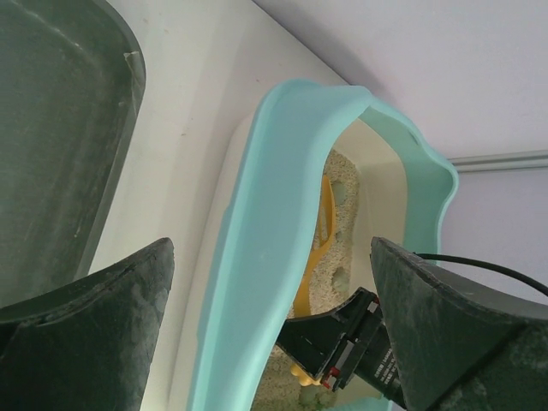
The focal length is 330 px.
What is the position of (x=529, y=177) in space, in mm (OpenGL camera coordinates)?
(517, 58, -673)

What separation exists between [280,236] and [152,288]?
0.561 feet

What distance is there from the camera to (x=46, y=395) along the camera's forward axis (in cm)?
7.0

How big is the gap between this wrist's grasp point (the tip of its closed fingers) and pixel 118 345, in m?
0.072

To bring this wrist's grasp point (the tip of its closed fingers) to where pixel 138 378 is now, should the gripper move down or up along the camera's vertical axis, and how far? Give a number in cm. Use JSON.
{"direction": "down", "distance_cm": 3.9}

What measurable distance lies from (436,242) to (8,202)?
0.485 m

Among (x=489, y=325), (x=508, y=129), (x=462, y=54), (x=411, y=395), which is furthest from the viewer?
(x=508, y=129)

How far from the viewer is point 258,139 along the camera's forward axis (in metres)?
0.328

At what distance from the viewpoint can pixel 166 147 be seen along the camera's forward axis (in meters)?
0.363

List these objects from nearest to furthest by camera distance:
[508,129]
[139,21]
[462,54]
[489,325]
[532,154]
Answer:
[489,325]
[139,21]
[462,54]
[508,129]
[532,154]

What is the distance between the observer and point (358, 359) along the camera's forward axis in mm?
307

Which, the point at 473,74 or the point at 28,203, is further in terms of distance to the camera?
the point at 473,74

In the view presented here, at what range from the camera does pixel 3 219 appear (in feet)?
0.881

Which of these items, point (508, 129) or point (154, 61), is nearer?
point (154, 61)

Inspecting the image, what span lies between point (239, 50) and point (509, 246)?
0.635 metres

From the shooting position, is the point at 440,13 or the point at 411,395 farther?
the point at 440,13

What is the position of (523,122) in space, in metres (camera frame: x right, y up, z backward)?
(0.433, 0.147, -0.578)

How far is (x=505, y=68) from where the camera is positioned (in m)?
0.467

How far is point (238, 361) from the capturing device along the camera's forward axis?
0.280m

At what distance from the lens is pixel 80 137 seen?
0.998 ft

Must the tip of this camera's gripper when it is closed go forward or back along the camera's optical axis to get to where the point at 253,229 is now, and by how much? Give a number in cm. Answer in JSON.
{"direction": "forward", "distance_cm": 15.5}

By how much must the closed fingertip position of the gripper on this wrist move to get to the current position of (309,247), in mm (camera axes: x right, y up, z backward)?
(30, -17, -134)

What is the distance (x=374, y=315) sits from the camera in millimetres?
314

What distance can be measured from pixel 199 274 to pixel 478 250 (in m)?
0.621

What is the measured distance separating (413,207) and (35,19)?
1.648 feet

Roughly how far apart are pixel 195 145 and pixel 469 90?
444 mm

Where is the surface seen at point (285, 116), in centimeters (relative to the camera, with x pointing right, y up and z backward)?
(0.9, 8.8, -32.8)
